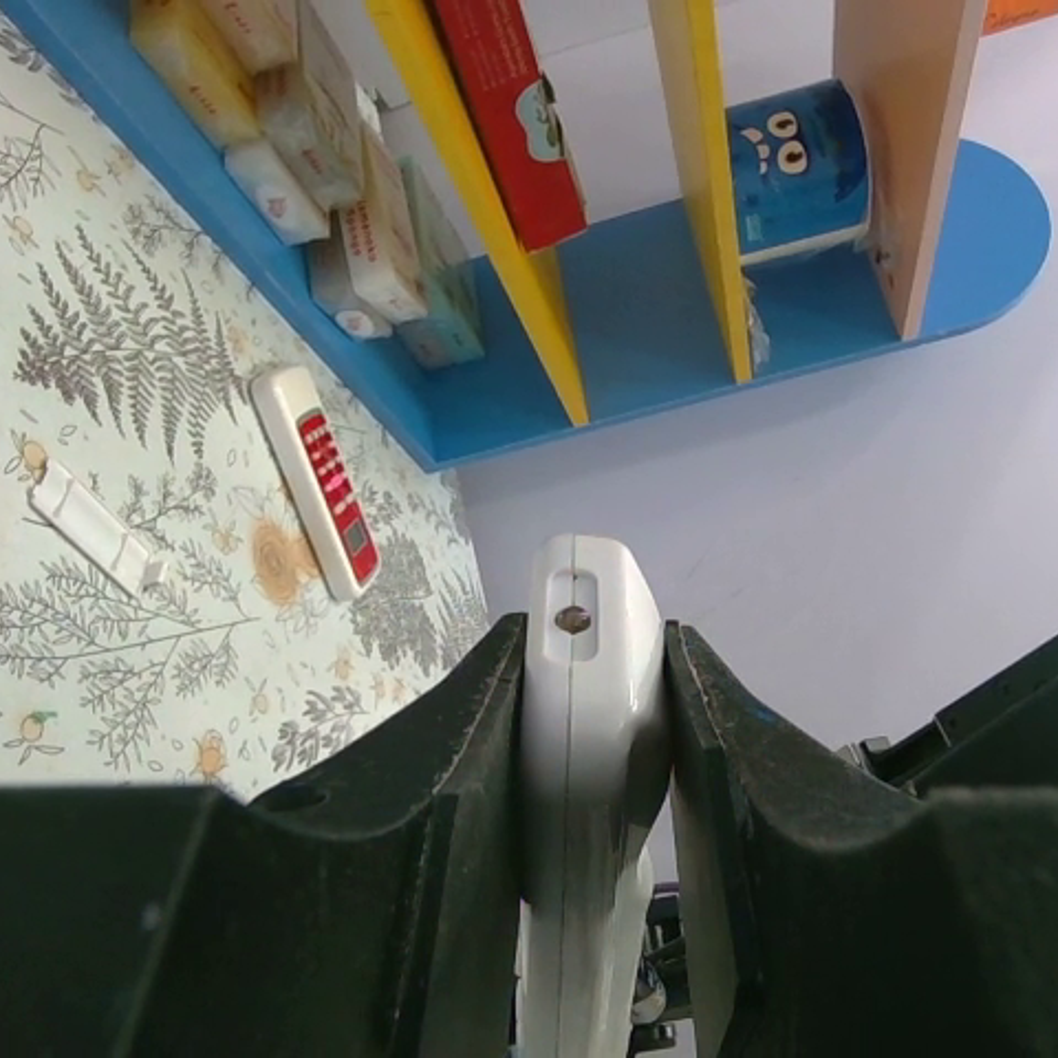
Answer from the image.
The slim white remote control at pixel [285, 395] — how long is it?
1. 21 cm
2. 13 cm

2. 13 cm

